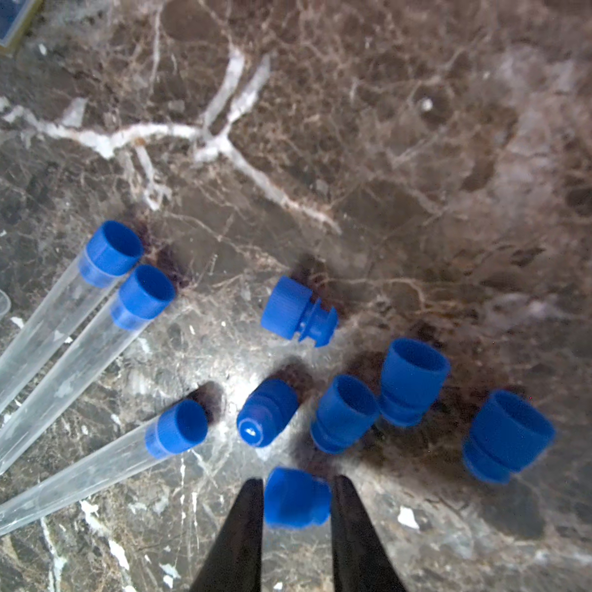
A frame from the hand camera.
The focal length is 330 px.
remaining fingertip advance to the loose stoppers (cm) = 0.7
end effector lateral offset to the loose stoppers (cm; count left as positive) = -1.3
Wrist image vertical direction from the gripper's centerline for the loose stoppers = up
